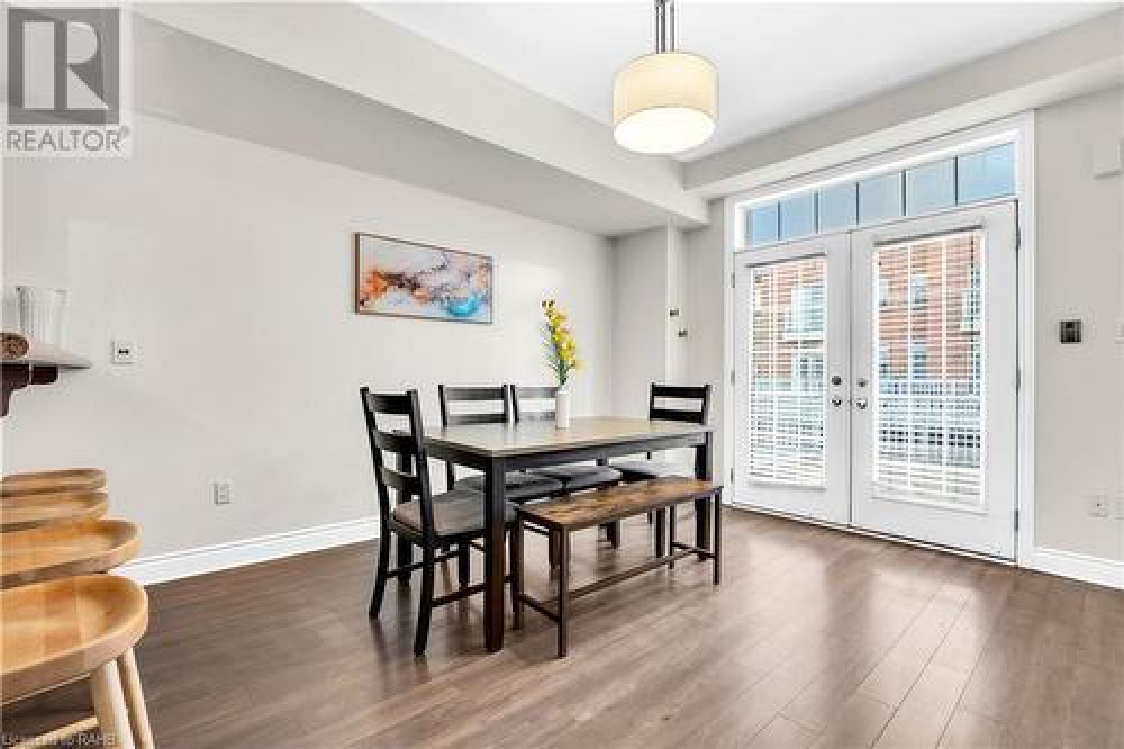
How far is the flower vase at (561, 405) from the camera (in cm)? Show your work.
Edges: (562, 387), (562, 428)
Real span ≈ 22.4 cm
Apparent span = 428 - 387 = 41 px
Focal length ≈ 520 px
Distance = focal length * real span / apparent span = 520 * 22.4 / 41 = 284.1 cm
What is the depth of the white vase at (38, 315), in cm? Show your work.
Edges: (42, 287), (43, 344)
Real span ≈ 25.1 cm
Apparent span = sqrt((43 - 42)^2 + (344 - 287)^2) = 57 px
Distance = focal length * real span / apparent span = 520 * 25.1 / 57 = 229.0 cm
